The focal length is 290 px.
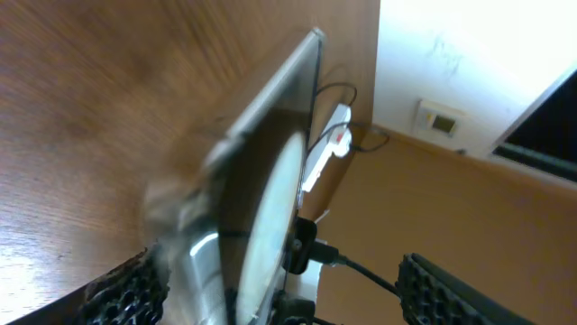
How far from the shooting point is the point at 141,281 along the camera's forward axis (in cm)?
8.0

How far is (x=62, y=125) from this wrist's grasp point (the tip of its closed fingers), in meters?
0.182

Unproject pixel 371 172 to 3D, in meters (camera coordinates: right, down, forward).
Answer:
(0.288, 0.035, 1.021)

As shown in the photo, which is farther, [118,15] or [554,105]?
[554,105]

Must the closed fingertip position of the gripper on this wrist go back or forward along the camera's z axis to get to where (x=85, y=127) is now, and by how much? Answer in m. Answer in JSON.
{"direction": "forward", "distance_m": 0.105}

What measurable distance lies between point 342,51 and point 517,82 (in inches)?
16.12

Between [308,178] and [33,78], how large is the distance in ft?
1.605

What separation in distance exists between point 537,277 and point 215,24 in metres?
1.017

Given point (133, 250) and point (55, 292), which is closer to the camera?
point (55, 292)

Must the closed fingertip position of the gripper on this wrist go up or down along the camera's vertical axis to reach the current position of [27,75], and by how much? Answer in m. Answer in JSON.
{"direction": "up", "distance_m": 0.083}

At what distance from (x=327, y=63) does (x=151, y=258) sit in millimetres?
484

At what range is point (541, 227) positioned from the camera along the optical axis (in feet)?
2.764

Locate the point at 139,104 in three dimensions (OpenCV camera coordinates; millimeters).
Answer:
(-118, -46, 229)

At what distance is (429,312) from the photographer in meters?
0.084

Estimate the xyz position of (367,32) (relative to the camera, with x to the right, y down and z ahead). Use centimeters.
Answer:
(16.9, -28.3, 63.1)

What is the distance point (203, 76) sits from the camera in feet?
0.904

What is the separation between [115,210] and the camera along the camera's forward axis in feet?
0.823

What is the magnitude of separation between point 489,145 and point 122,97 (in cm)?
97.5

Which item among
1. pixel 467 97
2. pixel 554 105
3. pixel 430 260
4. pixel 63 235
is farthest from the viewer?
pixel 430 260

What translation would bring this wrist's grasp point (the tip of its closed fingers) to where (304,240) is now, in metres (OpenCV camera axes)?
(0.013, 0.031, 0.148)

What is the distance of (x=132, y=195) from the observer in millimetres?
260

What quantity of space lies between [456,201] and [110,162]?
0.973m

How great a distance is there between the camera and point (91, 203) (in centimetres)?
22.9

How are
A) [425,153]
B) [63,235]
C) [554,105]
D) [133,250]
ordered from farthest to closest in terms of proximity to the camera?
[425,153] → [554,105] → [133,250] → [63,235]

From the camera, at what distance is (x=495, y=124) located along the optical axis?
77.7 centimetres

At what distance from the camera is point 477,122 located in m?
0.806

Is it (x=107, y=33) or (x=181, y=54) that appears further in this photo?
(x=181, y=54)
